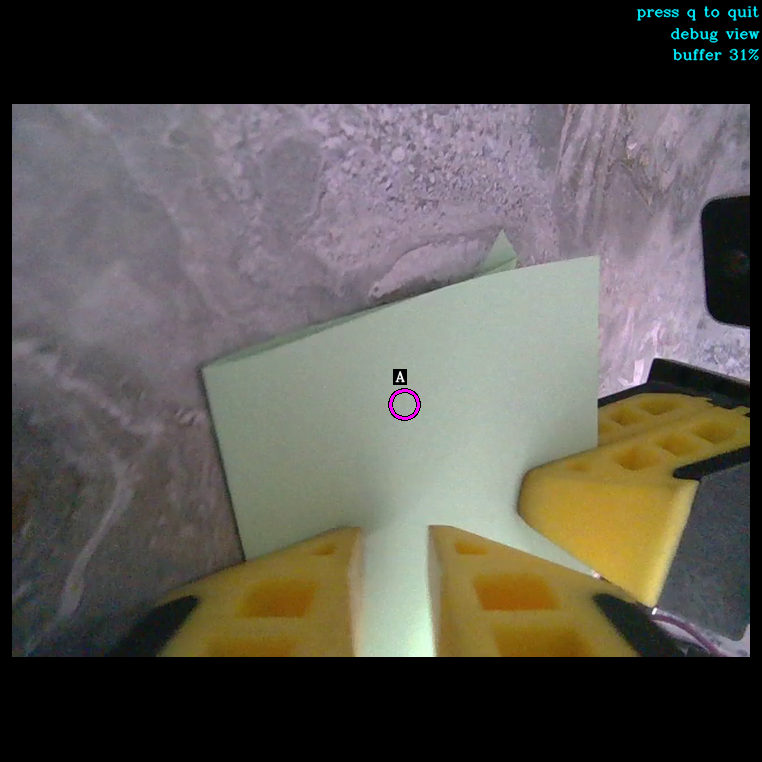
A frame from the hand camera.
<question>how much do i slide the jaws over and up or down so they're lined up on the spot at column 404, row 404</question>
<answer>right 0.1in, up 1.1in</answer>
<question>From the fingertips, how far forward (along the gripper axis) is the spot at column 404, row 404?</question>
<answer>about 0.5in</answer>
